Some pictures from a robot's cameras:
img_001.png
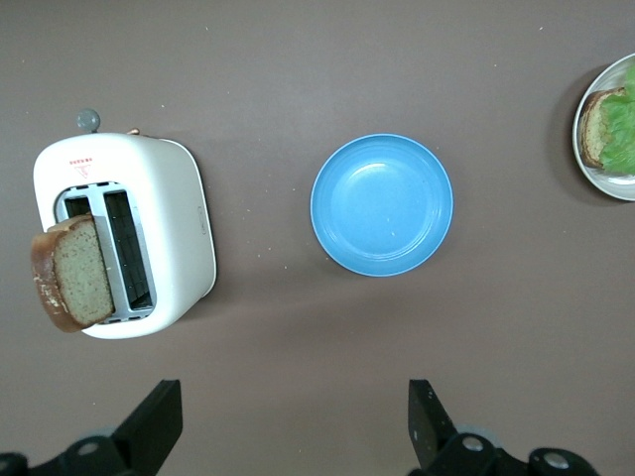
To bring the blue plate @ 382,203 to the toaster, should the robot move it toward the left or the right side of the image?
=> Left.
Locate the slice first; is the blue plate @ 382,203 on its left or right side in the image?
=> Right.
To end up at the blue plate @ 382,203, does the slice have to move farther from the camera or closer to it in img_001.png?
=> Farther.
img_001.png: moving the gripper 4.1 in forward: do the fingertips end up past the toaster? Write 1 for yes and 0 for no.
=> 0
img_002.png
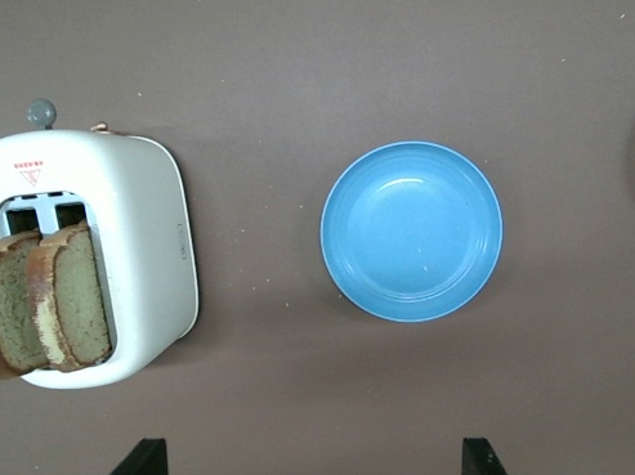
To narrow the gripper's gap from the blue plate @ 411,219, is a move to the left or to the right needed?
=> Right.
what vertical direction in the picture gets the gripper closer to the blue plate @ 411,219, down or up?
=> Up.
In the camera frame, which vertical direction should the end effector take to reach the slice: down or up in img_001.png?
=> Up.
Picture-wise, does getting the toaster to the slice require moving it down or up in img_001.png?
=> Down.
